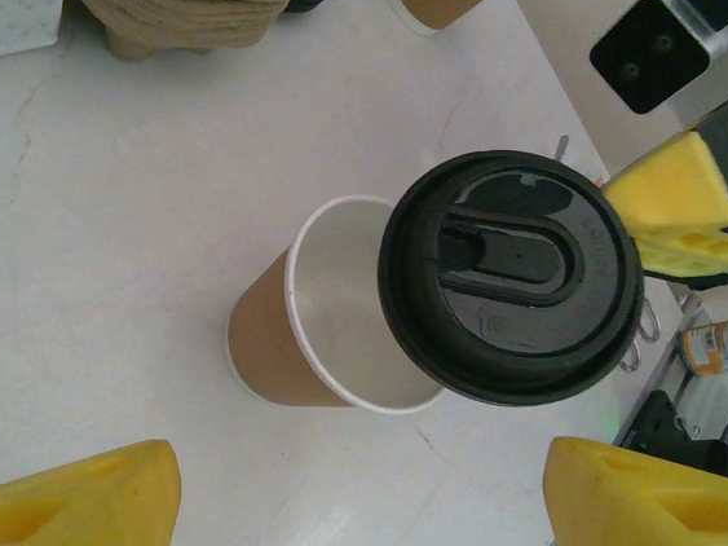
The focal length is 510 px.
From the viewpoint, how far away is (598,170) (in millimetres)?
575

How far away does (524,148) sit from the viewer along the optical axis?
492 millimetres

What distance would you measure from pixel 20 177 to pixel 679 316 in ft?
2.094

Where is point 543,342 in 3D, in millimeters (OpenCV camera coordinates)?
(53, 20, 150)

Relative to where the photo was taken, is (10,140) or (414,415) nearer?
(10,140)

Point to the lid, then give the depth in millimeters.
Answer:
(511,293), 152 millimeters

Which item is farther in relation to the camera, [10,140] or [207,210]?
[207,210]

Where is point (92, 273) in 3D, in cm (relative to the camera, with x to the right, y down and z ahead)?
(-12.1, 0.0, 22.2)

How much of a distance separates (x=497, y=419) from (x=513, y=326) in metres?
0.223

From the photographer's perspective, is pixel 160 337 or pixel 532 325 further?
pixel 160 337

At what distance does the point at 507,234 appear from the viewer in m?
0.157

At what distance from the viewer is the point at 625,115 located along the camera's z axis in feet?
2.041

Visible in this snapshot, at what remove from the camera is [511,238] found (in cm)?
15.7

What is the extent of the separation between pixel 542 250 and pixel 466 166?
0.120 ft

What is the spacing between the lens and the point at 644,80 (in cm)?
22.6

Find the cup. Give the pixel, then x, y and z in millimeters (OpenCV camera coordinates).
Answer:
(285, 344), at (-29, 26, 186)

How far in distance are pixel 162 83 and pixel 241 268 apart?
11.0 centimetres

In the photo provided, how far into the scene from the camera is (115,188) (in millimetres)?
240

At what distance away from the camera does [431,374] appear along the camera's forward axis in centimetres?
15.3
